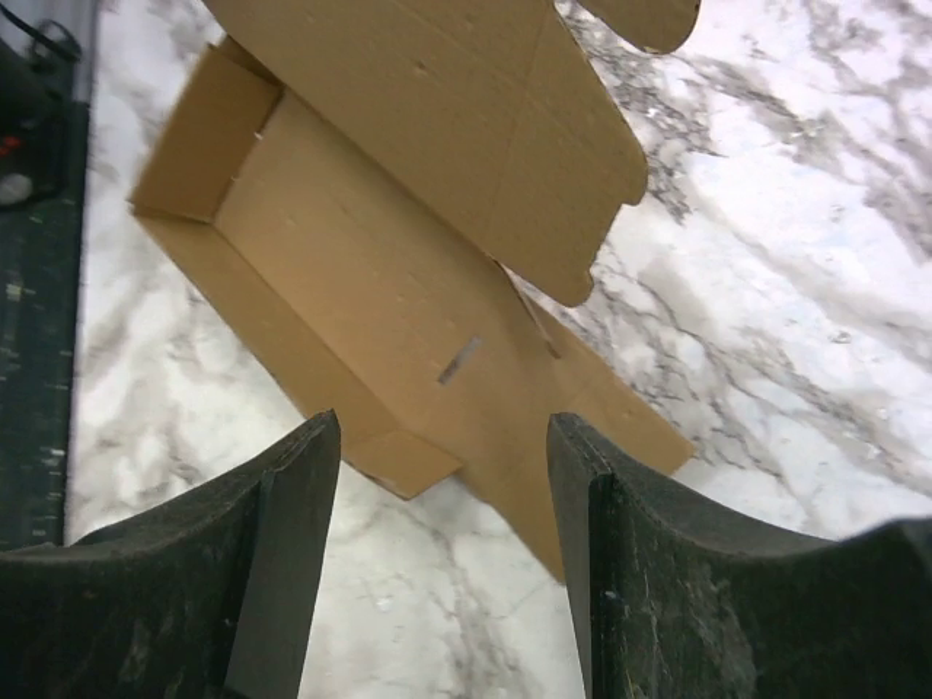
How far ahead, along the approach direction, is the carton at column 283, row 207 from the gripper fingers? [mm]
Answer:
Approximately 174 millimeters.
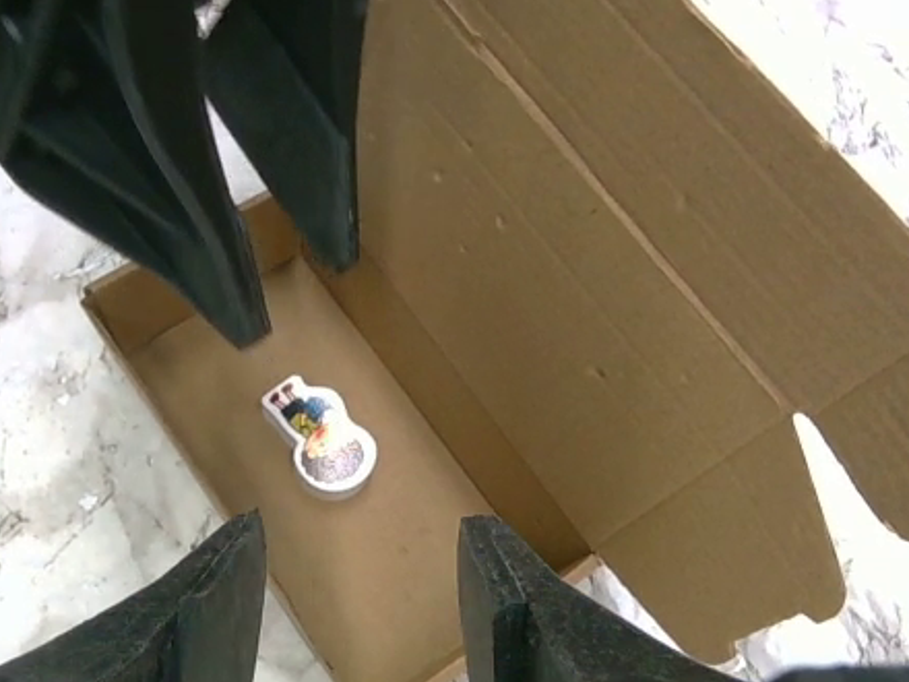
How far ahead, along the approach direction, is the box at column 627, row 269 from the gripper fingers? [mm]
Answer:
Approximately 92 millimeters.
